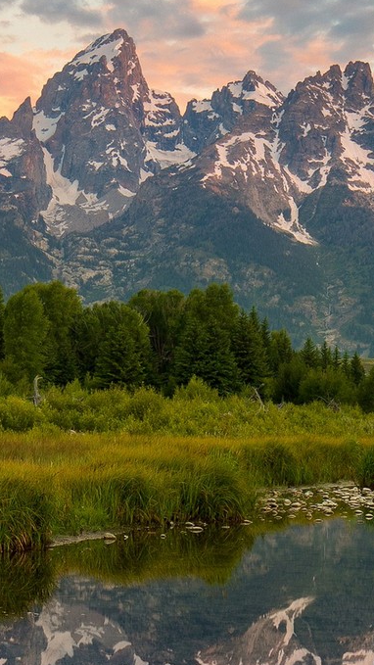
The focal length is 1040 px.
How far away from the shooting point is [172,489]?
30.5m

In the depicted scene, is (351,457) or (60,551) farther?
(351,457)

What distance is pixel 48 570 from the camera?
22529mm

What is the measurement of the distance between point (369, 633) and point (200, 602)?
12.1ft

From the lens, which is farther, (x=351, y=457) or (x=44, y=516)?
(x=351, y=457)

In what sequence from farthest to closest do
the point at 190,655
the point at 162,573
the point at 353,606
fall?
the point at 162,573 > the point at 353,606 > the point at 190,655

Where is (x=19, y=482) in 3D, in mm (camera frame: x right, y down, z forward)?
(-4113, 3671, 25232)

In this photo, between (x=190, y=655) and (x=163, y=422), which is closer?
(x=190, y=655)

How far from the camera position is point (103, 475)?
29.9 m

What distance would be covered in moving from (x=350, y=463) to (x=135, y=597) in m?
28.3

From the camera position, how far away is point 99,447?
123 feet

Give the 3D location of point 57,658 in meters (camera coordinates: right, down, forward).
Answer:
(-1.87, 4.70, 14.59)

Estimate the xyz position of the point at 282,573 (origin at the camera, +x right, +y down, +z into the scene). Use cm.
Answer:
(210, 527, 2240)

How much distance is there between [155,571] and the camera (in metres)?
22.4

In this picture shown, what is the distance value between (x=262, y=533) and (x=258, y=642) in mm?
13850

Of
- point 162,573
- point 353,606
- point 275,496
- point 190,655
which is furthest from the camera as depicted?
point 275,496

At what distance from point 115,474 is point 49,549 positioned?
5207 millimetres

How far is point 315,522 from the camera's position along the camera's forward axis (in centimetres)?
3202

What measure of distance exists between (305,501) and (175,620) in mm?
20499

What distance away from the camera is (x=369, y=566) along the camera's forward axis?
923 inches

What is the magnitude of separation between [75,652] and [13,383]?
64538 mm

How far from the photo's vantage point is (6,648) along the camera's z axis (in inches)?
599

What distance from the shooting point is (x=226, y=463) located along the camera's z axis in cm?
3292
